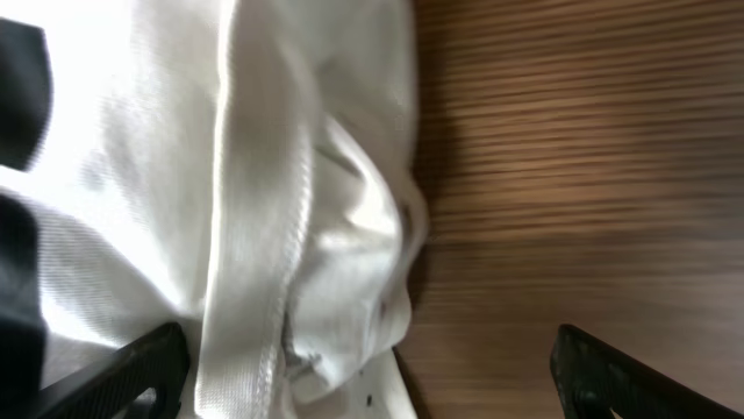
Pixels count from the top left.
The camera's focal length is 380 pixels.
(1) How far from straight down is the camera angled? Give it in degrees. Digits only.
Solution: 19
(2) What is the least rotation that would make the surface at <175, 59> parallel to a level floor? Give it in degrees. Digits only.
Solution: 25
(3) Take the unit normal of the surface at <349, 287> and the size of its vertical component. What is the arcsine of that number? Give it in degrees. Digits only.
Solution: 75
